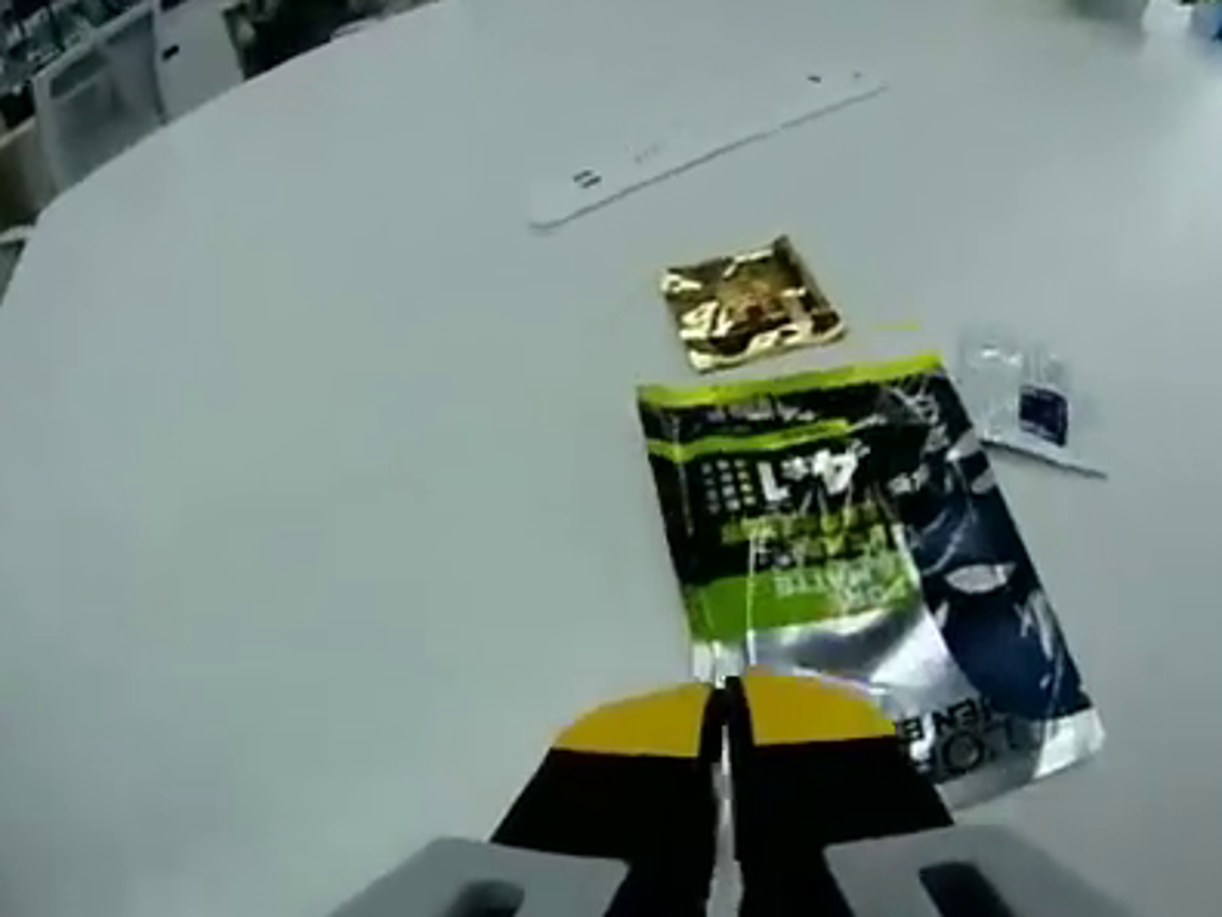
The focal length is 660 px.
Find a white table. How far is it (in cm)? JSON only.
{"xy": [303, 443], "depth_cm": 23.4}
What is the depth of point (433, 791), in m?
0.148
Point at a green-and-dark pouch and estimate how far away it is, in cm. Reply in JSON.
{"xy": [859, 575], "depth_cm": 18.8}
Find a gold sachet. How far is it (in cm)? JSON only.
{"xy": [745, 304], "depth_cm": 27.0}
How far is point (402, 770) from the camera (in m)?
0.151
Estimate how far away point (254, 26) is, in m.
2.304
